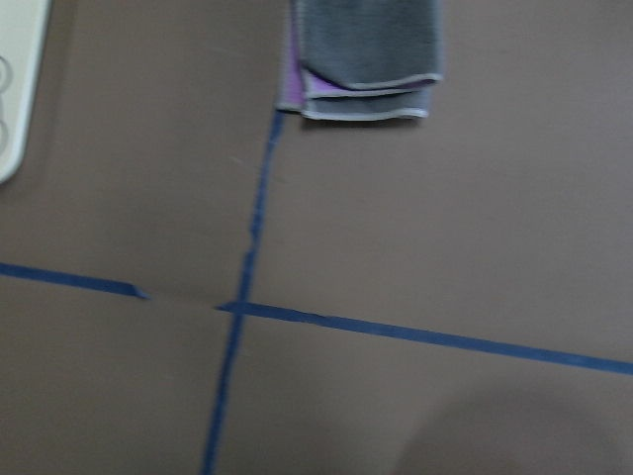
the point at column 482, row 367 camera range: 377mm.
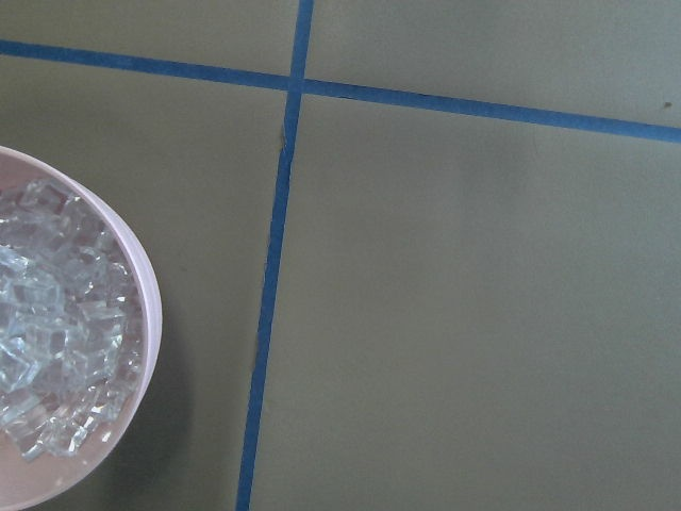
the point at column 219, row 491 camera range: 362mm.
